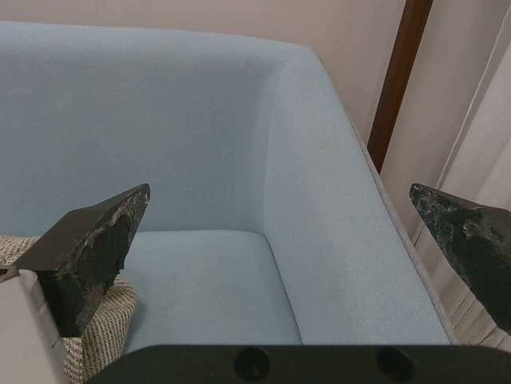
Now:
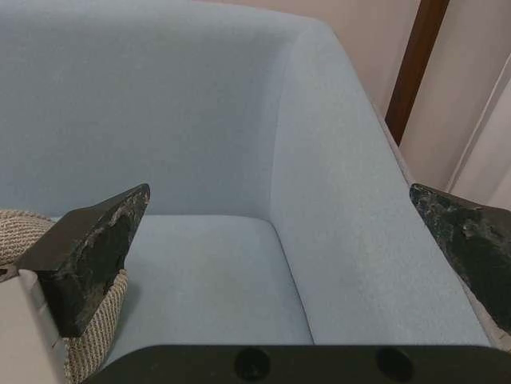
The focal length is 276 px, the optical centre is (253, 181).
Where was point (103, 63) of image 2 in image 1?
[103, 91]
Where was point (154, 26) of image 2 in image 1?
[150, 57]
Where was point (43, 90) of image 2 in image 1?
[46, 117]
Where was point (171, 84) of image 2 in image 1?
[167, 109]
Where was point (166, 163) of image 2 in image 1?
[164, 181]
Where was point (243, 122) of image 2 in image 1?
[236, 141]
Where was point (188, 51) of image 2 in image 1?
[182, 78]
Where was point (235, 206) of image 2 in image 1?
[230, 219]
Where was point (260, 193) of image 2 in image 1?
[254, 207]
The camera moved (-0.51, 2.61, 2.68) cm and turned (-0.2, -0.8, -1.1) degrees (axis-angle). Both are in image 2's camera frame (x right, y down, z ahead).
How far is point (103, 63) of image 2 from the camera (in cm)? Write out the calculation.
Match in image 1: (103, 91)
Lens distortion: small
Without the rotation = (103, 91) rotated by (0.2, 0.8, 1.1) degrees = (110, 88)
Disparity in y = 88 − 63 = 25 px
Pixels from centre = 88 − 181 = -93 px
Depth = (focal length × move down − pixels from centre × move ahead) / disparity = (276 × 2.61 − (-93) × 2.68) / 25 = (720.36 − (-249.24)) / 25 = 969.6 / 25 = 38.8 cm
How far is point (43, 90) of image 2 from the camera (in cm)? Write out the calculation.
Match in image 1: (46, 117)
Lens distortion: small
Without the rotation = (46, 117) rotated by (0.2, 0.8, 1.1) degrees = (53, 113)
Disparity in y = 113 − 90 = 23 px
Pixels from centre = 113 − 181 = -68 px
Depth = (focal length × move down − pixels from centre × move ahead) / disparity = (276 × 2.61 − (-68) × 2.68) / 23 = (720.36 − (-182.24)) / 23 = 902.6 / 23 = 39.2 cm
